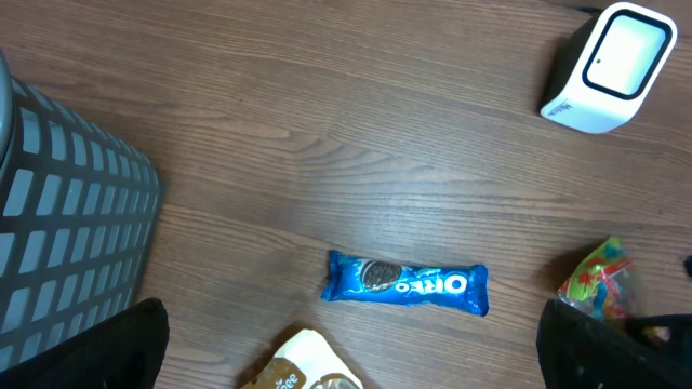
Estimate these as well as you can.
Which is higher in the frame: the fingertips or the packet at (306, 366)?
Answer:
The fingertips.
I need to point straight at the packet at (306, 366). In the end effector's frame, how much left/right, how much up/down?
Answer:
Left 4.7 cm, down 27.7 cm.
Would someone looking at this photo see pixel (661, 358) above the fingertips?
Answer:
No.
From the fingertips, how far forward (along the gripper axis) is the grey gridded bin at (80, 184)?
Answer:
14.6 cm.
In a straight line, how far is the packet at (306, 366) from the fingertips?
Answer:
34.5 cm.
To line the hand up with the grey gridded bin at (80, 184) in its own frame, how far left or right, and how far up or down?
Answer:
Left 18.3 cm, down 2.6 cm.
